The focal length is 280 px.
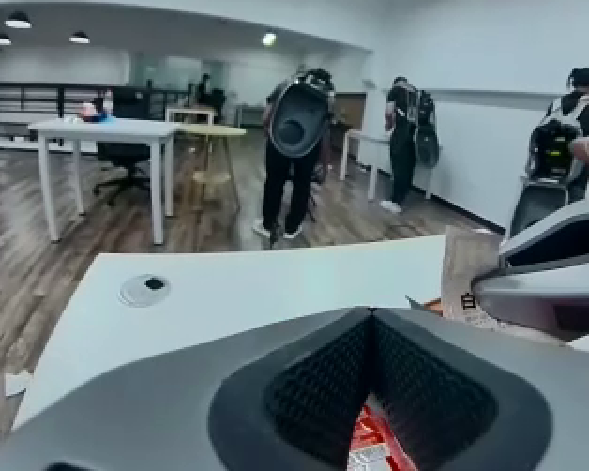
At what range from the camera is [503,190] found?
231.4cm

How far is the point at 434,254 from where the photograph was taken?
49.8cm

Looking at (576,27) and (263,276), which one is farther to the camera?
(576,27)

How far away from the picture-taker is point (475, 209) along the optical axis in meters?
2.701

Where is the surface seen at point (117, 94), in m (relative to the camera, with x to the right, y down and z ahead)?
(-1.811, -1.260, 2.471)

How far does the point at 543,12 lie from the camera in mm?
1385

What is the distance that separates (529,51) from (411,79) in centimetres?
181.1

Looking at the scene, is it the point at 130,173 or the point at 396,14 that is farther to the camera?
the point at 396,14

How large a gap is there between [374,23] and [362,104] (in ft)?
4.770

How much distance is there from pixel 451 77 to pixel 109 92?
3.424 metres

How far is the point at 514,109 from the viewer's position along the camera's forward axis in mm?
1997

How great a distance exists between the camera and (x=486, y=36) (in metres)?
2.042

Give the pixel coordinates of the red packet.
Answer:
(366,451)

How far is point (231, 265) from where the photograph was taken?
1.436 feet

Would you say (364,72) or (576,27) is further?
(364,72)

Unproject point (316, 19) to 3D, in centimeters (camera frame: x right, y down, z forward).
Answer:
(17.2, -321.6, 350.9)

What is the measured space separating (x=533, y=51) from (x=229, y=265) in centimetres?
302.8

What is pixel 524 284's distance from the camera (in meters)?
0.114
